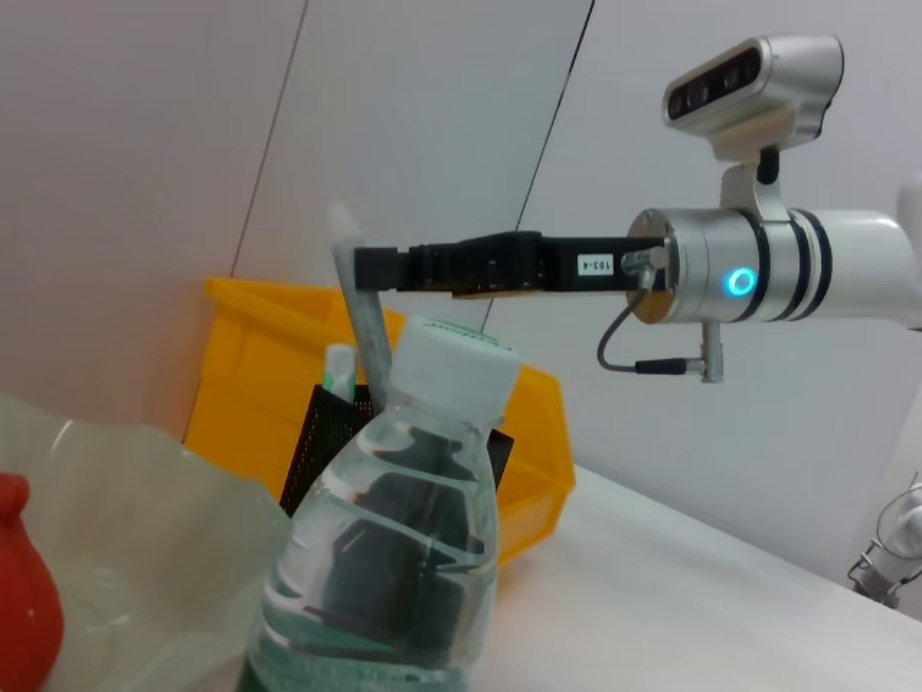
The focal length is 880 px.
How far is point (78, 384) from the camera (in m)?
0.48
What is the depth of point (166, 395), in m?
0.55
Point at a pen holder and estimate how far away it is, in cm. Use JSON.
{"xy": [324, 434], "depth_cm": 40.2}
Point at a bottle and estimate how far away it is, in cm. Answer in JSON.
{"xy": [405, 535], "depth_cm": 21.3}
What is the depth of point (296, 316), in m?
0.49
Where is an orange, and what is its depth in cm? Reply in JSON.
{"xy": [22, 597], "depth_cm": 28.3}
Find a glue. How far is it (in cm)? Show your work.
Pixel: (339, 368)
Edges: (337, 396), (342, 344)
Size in the image = √((342 − 337)² + (396 − 344)²) = 52 px
Actual size ≈ 2.4 cm
Distance = focal length × actual size ÷ size in the image = 880 × 2.4 ÷ 52 = 40.6 cm
